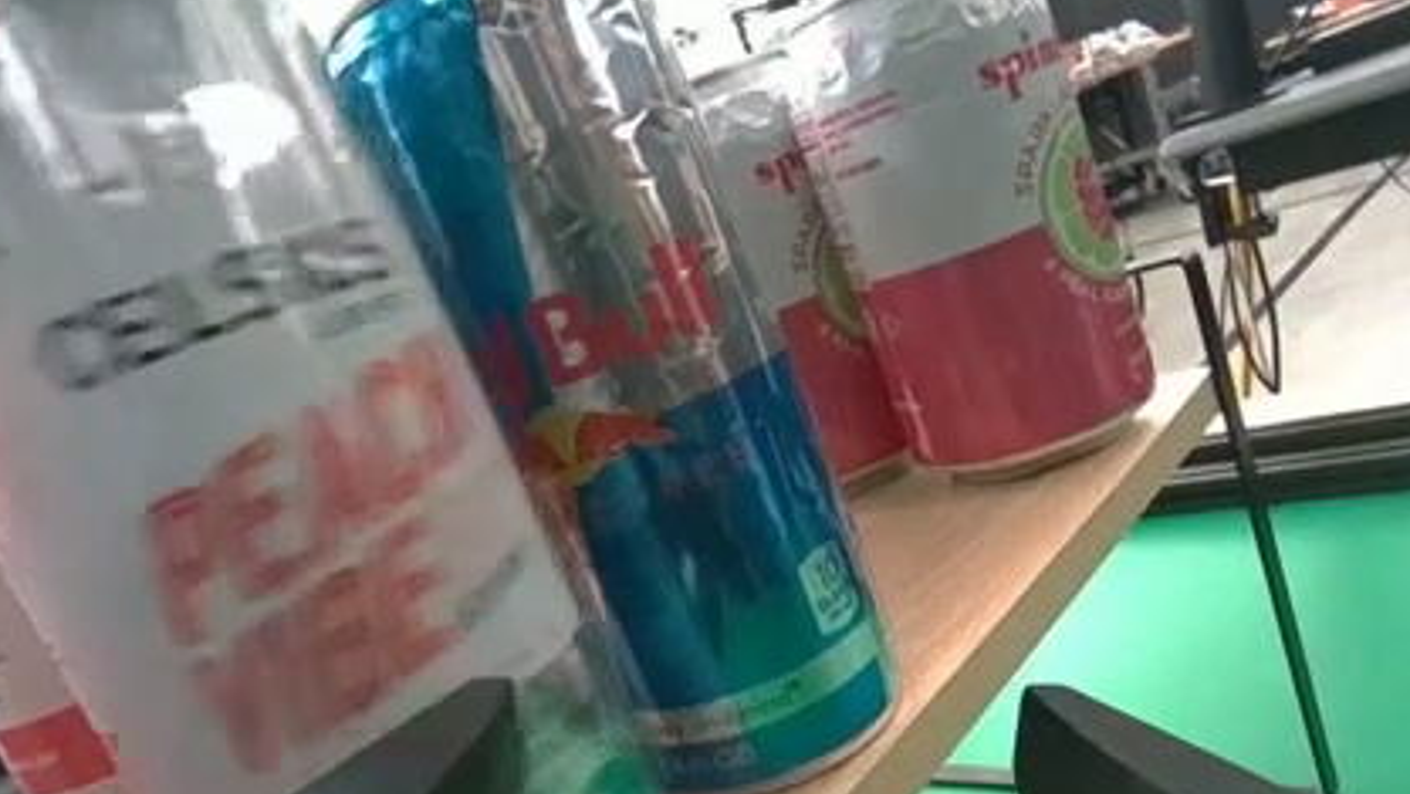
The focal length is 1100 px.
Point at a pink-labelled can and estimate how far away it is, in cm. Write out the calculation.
Position in the image: (941, 133)
Endpoints: (846, 255), (1093, 173)
Apparent span = √((1093 - 846)² + (255 - 173)²) = 260 px
Actual span ≈ 6.0 cm
Depth = focal length × actual span / apparent span = 1100 × 6.0 / 260 = 25.4 cm
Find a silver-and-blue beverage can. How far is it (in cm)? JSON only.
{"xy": [512, 89], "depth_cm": 14.8}
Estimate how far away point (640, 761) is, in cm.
15.2
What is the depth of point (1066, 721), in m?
0.094
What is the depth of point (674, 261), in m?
0.158
